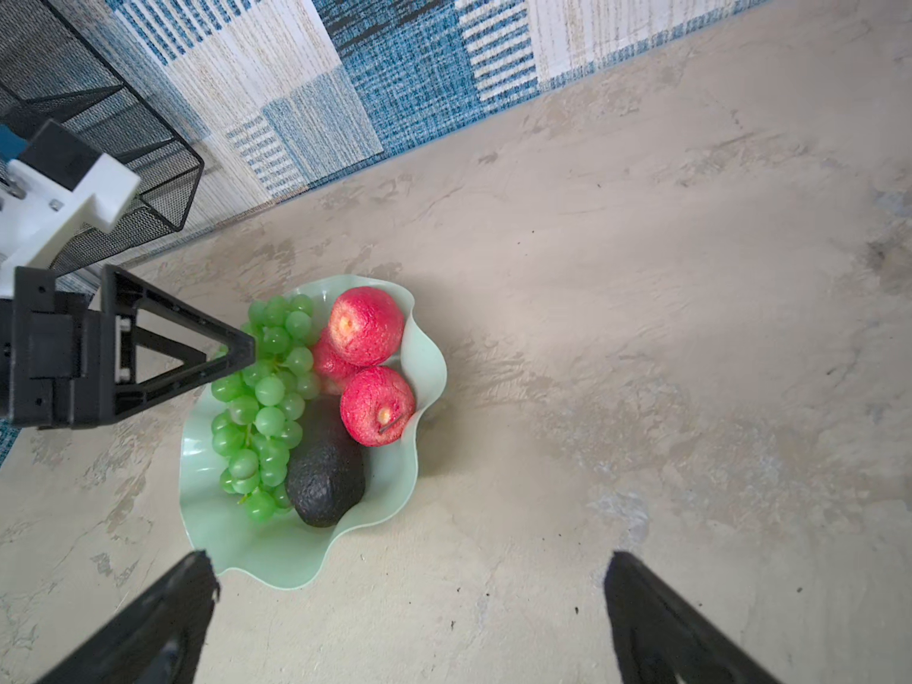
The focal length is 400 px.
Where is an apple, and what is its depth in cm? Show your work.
Position in the image: (378, 402)
Edges: (357, 440), (394, 371)
Span in the image = √((394 - 357)² + (440 - 371)²) = 78 px
True span ≈ 5.3 cm
Distance from the camera = focal length × true span / span in the image = 400 × 5.3 / 78 = 27.2 cm
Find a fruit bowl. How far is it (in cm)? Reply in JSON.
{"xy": [279, 551], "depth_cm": 26.7}
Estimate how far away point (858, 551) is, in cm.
18.9
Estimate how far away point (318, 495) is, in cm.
27.5
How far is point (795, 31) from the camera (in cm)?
35.0
